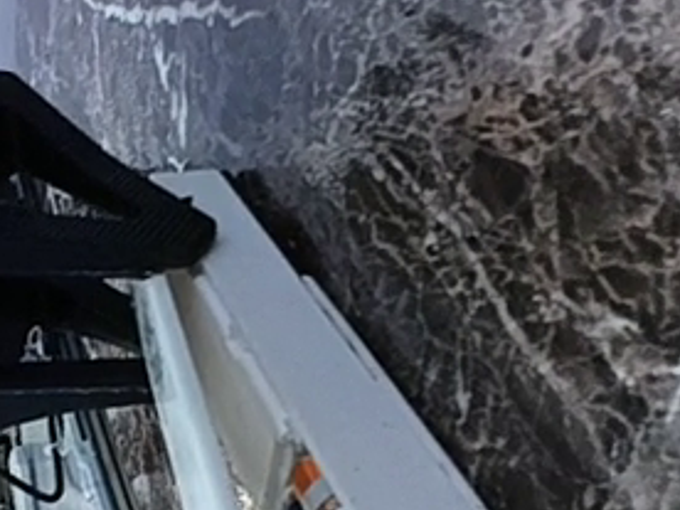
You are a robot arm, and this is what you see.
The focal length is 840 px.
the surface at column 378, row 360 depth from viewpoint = 6 inches
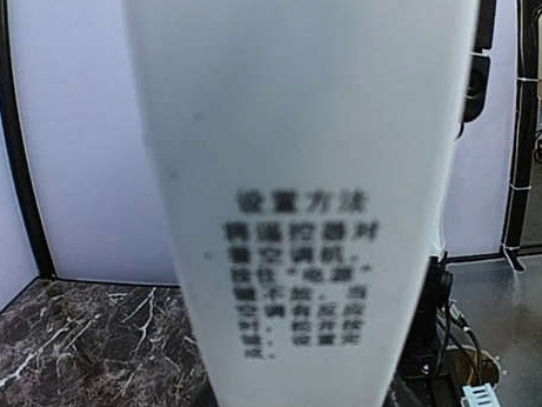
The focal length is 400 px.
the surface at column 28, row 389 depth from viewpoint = 19 inches
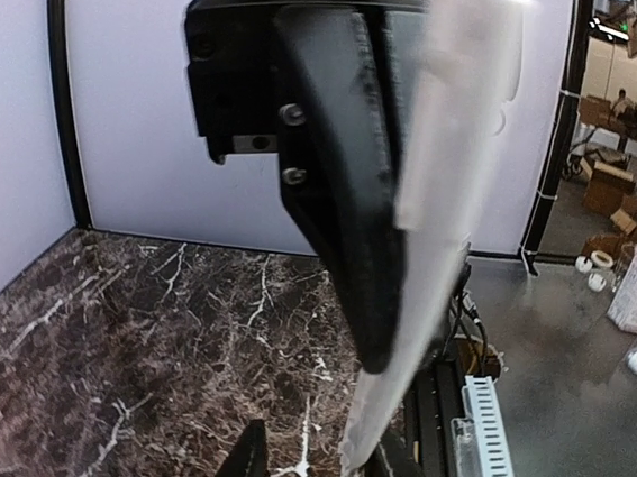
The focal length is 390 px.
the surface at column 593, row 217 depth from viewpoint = 103 inches
